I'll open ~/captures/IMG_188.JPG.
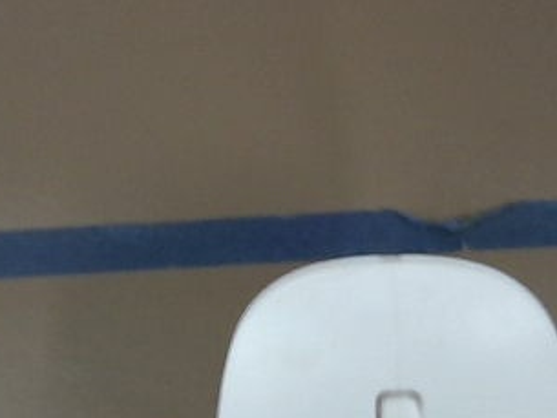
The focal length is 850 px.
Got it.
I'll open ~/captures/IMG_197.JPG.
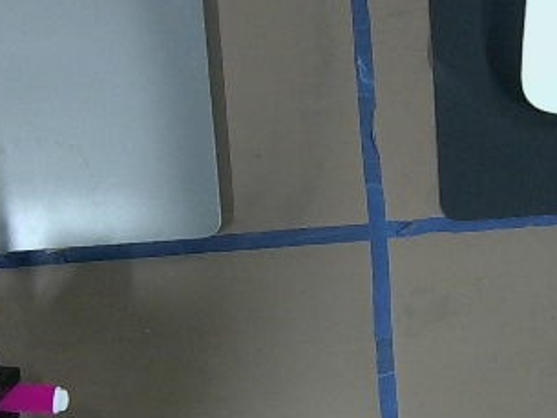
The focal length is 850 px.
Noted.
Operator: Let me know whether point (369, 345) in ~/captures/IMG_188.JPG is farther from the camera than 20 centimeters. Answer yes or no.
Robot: no
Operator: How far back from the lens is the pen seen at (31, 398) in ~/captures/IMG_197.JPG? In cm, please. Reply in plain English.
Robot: Along the camera's viewing axis, the pen seen at (31, 398) in ~/captures/IMG_197.JPG is 43.4 centimeters out.
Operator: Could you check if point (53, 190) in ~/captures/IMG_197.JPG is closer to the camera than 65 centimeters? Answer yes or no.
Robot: yes
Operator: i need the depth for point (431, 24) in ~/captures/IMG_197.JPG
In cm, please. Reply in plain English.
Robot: Looking through the camera, point (431, 24) in ~/captures/IMG_197.JPG is about 47.1 centimeters away.
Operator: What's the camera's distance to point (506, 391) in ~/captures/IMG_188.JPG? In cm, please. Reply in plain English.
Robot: As far as I can tell, point (506, 391) in ~/captures/IMG_188.JPG is 12.5 centimeters from the camera.
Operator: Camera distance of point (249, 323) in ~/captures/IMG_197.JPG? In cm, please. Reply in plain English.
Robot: The range from the camera to point (249, 323) in ~/captures/IMG_197.JPG is 48.2 centimeters.
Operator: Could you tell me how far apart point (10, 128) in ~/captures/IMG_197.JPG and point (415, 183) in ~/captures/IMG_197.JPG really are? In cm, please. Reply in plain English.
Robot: The direct distance between point (10, 128) in ~/captures/IMG_197.JPG and point (415, 183) in ~/captures/IMG_197.JPG works out to 22.5 centimeters.
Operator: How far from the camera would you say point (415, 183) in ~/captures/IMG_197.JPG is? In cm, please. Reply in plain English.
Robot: The camera is separated from point (415, 183) in ~/captures/IMG_197.JPG by 47.5 centimeters.
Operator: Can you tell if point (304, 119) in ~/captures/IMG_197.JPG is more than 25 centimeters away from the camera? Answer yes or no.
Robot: yes
